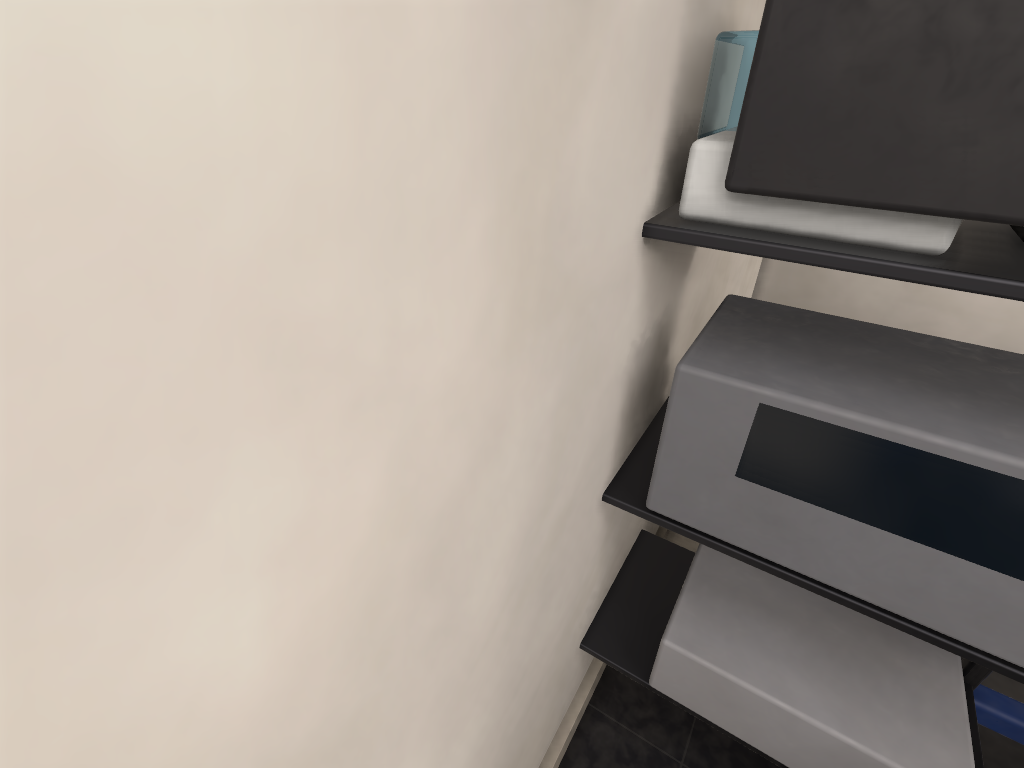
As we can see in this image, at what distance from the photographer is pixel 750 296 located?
2216 millimetres

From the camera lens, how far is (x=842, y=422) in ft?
2.084

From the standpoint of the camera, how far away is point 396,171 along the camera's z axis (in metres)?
0.277

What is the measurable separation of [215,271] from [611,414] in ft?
2.228

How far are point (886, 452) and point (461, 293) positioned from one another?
590mm

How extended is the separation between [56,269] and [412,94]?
0.187 m

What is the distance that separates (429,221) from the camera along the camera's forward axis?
31.2 cm

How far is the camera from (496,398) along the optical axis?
45.8 cm

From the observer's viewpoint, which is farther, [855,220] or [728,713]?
[728,713]

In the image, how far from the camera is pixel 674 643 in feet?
3.306

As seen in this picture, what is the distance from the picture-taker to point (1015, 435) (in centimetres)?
59.0

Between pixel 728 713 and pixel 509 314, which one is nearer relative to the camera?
pixel 509 314

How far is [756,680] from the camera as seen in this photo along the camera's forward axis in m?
0.948

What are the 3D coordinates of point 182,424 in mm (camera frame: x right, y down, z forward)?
(-144, 18, 217)

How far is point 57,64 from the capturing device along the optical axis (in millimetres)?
151

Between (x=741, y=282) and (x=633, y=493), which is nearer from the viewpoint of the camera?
(x=633, y=493)

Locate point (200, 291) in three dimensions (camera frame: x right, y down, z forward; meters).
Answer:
(-0.130, -0.039, 0.207)

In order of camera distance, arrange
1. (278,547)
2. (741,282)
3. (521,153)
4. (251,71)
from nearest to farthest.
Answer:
(251,71) → (278,547) → (521,153) → (741,282)

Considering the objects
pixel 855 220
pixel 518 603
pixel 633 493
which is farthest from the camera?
pixel 633 493

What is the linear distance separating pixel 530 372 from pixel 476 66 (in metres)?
0.273

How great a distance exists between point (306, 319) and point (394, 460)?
13.4 cm

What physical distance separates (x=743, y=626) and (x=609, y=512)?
372 millimetres

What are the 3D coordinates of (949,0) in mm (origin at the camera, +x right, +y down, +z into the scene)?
(380, -333, 430)
